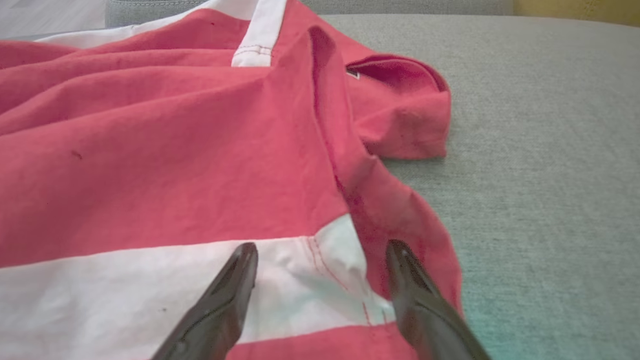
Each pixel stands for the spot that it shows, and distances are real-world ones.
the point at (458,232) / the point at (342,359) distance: 0.068 metres
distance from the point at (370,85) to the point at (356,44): 0.047 metres
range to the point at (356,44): 0.191 metres
